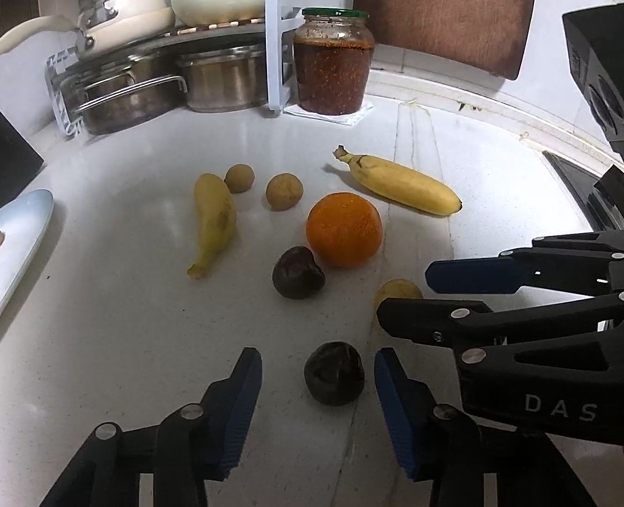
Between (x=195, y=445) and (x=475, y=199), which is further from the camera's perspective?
(x=475, y=199)

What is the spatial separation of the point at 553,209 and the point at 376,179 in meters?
0.22

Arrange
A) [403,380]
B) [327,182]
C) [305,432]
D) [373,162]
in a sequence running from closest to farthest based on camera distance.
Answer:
1. [403,380]
2. [305,432]
3. [373,162]
4. [327,182]

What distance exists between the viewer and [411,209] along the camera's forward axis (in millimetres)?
231

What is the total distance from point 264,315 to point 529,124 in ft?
1.74

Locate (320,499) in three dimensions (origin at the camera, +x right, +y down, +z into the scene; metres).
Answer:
(0.003, 0.102, 0.096)

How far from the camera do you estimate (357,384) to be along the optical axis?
11.9 cm

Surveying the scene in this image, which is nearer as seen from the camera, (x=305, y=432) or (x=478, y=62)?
(x=305, y=432)

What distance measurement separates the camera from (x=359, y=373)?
0.401 ft

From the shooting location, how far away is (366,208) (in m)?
0.18

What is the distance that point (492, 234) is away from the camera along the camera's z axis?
0.708 feet

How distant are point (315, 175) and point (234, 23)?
0.23 m

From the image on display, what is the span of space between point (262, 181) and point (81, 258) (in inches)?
6.53

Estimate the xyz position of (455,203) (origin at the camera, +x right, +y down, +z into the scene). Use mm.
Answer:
(110, -40, 212)

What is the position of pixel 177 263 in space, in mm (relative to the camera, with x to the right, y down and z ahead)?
(-89, 6, 186)

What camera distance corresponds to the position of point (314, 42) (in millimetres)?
293

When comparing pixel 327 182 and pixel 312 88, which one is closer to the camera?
pixel 327 182

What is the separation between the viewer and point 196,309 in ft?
0.53

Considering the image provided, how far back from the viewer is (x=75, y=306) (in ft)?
0.52

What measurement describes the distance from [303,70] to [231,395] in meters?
0.37

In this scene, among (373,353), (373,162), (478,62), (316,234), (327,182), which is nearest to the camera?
(373,353)

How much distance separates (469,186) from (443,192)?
7.7 cm

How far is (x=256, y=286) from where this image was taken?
0.17m
